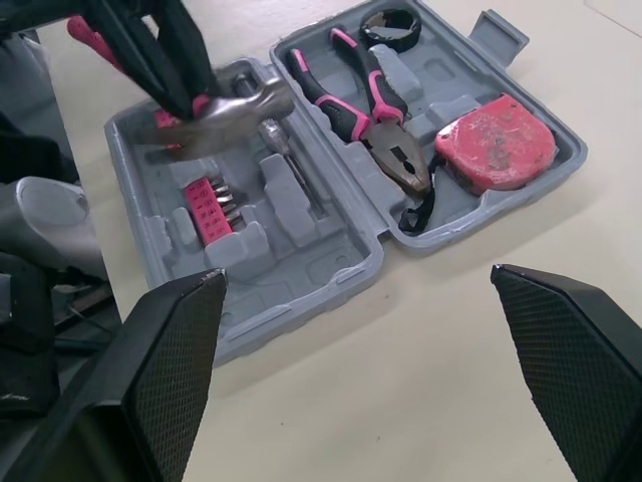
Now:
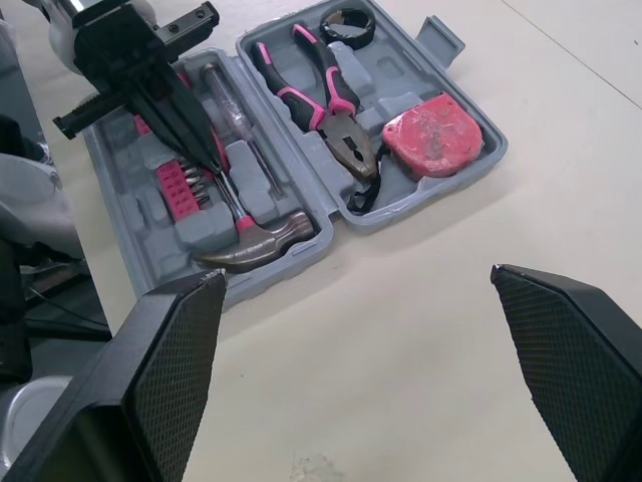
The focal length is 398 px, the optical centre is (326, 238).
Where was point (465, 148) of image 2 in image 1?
[536, 155]
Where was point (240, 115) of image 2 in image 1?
[275, 127]
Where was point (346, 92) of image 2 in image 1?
[392, 98]
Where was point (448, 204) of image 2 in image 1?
[516, 220]
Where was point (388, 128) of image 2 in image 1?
[442, 135]
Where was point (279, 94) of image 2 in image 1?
[317, 103]
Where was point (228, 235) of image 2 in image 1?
[263, 260]
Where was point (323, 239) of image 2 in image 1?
[372, 264]
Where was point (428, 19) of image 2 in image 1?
[484, 14]
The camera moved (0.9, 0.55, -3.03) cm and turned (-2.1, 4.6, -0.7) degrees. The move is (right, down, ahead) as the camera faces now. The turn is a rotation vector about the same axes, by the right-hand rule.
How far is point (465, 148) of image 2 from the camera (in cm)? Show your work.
Match in image 1: (536, 155)
Lens distortion: small
With the camera's turn undone = (536, 155) rotated by (2.1, -4.6, 0.7) degrees = (499, 145)
Shift in x = 499 - 465 = 34 px
Pixels from centre = 499 - 326 = 173 px
Depth = (focal length * move right - pixels from centre * move ahead) / shift = (398 * 0.9 - 173 * (-3.03)) / 34 = (358.2 - (-524.19)) / 34 = 882.39 / 34 = 26.0 cm
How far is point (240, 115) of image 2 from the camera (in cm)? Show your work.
Match in image 1: (275, 127)
Lens distortion: small
With the camera's turn undone = (275, 127) rotated by (2.1, -4.6, 0.7) degrees = (243, 109)
Shift in y = 109 - 115 = -6 px, too small to triangulate
Estimated depth ≈ 28.5 cm
